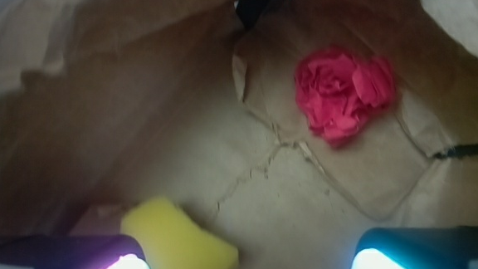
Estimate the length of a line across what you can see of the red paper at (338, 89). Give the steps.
True span ≈ 5.6 cm
Edge pixels: (307, 117), (376, 56)
Apparent span = √((376 - 307)² + (117 - 56)²) = 92 px
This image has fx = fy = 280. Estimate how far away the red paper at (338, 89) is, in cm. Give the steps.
Distance from the camera = focal length · true span / apparent span = 280 · 5.6 / 92 = 17.0 cm
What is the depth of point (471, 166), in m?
0.147
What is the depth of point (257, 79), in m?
0.201
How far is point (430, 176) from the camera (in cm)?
17.4
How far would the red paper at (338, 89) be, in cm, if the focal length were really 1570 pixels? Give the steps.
Distance from the camera = focal length · true span / apparent span = 1570 · 5.6 / 92 = 95.6 cm
